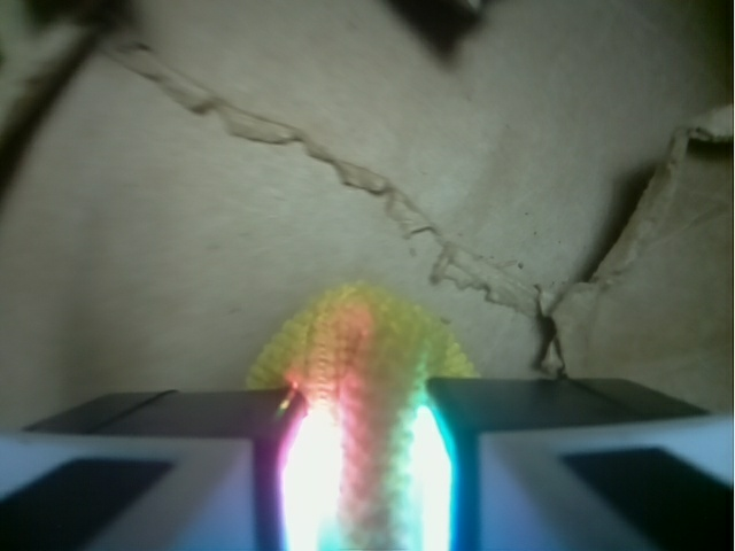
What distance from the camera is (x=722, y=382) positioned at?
0.070 m

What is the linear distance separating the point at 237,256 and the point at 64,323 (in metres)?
0.033

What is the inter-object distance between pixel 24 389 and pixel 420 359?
0.239 ft

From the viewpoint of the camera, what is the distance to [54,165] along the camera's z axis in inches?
2.49

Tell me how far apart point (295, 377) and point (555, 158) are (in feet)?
0.209

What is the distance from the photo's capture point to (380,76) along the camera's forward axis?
6.8 centimetres

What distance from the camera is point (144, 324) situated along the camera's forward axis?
0.066 metres

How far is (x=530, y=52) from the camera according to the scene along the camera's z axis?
0.228ft

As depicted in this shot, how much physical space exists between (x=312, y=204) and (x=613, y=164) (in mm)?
59

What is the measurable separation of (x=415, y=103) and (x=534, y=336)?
0.049 metres

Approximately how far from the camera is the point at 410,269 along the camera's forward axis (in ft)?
0.227

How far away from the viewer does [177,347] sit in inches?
2.61

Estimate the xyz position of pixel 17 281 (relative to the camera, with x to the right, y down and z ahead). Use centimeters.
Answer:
(-5.9, 0.0, 6.3)

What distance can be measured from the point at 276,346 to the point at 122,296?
1.12 inches

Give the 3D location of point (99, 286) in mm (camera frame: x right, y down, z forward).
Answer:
(-44, 1, 65)

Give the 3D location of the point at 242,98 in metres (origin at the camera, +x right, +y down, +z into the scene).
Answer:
(-0.019, -0.033, 0.066)

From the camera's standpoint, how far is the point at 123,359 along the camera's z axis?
65 millimetres

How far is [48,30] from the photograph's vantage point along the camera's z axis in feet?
0.198
